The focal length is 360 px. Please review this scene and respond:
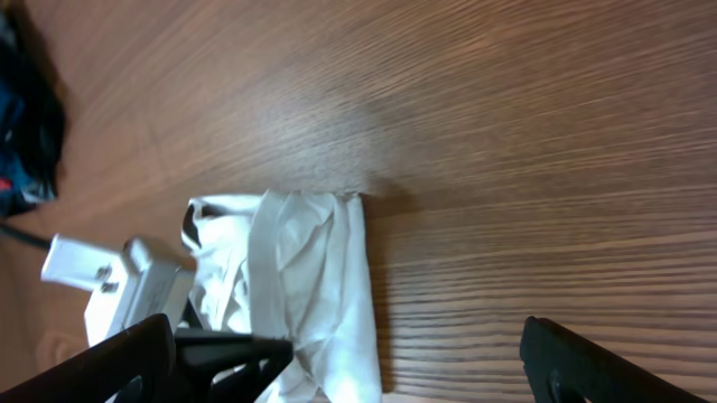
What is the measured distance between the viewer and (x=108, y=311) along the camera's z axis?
0.158 metres

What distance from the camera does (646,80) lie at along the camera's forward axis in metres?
0.178

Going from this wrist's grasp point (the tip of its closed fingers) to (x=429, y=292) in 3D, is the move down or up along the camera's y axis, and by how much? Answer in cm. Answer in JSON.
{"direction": "down", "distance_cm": 3.0}

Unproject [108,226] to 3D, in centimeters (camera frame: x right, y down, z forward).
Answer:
(-34.4, 3.6, 50.2)

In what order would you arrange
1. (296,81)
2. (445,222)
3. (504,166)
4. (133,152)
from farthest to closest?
(133,152)
(296,81)
(445,222)
(504,166)

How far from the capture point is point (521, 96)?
8.20 inches

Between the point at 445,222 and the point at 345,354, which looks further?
the point at 345,354

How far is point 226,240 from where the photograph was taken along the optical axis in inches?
12.33

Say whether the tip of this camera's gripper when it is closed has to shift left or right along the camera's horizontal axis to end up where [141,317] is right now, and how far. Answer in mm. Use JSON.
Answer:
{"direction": "left", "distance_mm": 97}

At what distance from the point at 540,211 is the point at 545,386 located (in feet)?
0.482

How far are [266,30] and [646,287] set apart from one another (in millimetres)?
315

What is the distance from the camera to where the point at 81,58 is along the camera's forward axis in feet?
1.546

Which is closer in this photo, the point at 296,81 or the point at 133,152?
the point at 296,81

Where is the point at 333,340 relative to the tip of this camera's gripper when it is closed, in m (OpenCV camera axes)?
(-0.016, 0.071, 0.180)

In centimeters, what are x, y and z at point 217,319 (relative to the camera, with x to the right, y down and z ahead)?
(-11.8, 10.2, 31.1)

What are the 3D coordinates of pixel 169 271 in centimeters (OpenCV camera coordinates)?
(-8.6, 3.3, 16.8)

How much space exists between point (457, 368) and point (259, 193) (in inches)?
8.56

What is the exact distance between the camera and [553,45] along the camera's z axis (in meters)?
0.196

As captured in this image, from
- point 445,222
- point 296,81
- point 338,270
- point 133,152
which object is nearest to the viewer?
point 445,222

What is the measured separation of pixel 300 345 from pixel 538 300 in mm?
167

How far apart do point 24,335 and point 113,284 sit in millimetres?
899

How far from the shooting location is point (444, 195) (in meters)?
0.241

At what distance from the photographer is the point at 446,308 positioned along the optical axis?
0.253 meters

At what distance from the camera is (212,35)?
335mm

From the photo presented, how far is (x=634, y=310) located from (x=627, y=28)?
147mm

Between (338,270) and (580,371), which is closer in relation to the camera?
(580,371)

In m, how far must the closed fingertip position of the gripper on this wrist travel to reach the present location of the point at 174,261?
0.114
